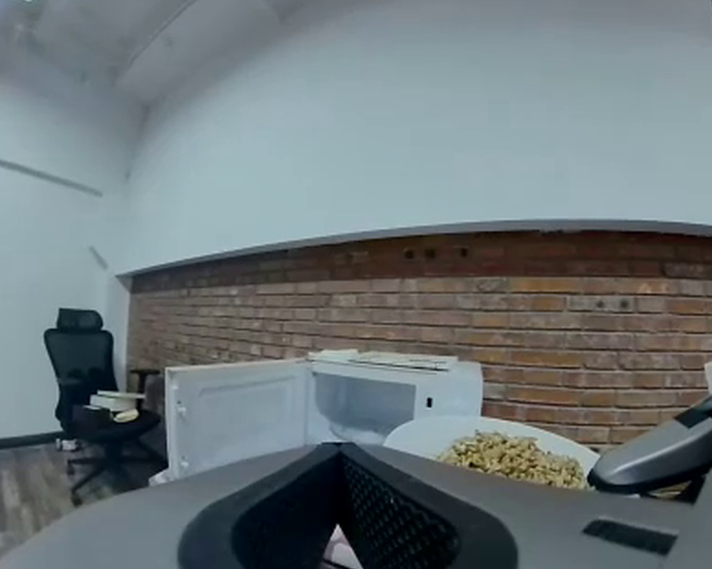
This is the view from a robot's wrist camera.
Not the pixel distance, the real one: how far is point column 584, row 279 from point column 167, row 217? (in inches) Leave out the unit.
85.2
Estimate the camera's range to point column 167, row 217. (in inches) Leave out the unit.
62.1
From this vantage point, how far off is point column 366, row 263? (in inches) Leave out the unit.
43.2
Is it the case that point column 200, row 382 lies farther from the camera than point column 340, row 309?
No.
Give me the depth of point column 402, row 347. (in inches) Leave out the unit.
38.7
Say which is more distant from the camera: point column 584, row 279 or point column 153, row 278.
point column 153, row 278
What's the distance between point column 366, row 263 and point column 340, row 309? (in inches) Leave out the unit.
8.3
